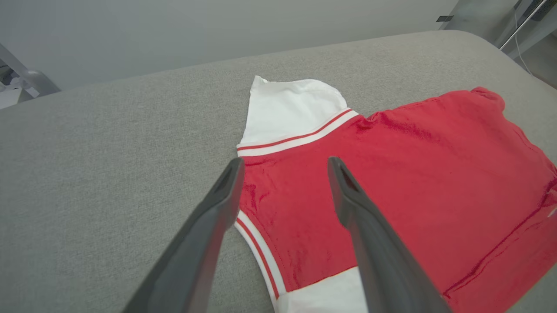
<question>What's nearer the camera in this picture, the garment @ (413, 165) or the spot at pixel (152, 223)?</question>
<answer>The spot at pixel (152, 223)</answer>
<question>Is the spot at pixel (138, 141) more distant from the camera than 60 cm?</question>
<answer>No</answer>
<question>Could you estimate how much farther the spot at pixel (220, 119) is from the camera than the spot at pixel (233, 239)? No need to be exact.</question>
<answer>7 cm</answer>
